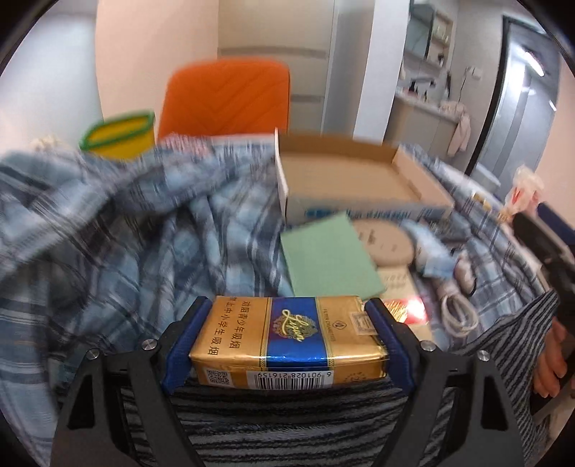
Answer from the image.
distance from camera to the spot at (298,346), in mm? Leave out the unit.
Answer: 85
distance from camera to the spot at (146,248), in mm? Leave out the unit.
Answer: 191
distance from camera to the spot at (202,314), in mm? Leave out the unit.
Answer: 97
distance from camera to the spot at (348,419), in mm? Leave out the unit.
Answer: 86
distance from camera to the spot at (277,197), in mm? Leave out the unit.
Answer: 279
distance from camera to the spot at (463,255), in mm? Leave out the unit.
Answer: 187
